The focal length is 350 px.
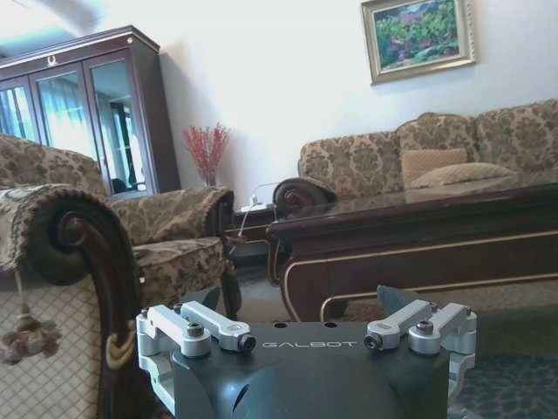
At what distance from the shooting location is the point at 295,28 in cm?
286.9

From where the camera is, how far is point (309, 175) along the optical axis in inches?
103.13

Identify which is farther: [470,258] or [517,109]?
[517,109]

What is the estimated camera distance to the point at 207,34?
9.862ft

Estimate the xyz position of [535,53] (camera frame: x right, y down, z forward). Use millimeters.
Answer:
(1914, -1216, 2573)

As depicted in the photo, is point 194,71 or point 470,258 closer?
point 470,258

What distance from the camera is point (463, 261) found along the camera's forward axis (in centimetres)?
76.6

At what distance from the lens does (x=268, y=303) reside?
1.89 m

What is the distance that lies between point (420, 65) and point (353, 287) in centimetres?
251.9

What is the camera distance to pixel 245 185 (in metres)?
3.04

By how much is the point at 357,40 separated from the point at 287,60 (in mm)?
596

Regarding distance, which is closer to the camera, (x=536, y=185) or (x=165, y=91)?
(x=536, y=185)

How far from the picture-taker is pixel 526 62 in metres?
2.59

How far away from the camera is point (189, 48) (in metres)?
3.04

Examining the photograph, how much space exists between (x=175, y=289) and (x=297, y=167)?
6.106 feet

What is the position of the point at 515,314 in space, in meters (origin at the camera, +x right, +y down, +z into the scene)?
(0.880, 0.374, 1.283)

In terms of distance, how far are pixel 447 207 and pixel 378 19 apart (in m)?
2.56

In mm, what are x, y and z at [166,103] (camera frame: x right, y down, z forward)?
(-1044, -1008, 3093)

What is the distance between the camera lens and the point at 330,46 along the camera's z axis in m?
2.83

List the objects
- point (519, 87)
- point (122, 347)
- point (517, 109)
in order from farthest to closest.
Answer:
point (519, 87)
point (517, 109)
point (122, 347)

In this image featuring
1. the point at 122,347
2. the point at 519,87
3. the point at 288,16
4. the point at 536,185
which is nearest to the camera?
the point at 536,185

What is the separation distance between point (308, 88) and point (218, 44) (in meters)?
0.90

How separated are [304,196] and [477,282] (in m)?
1.34
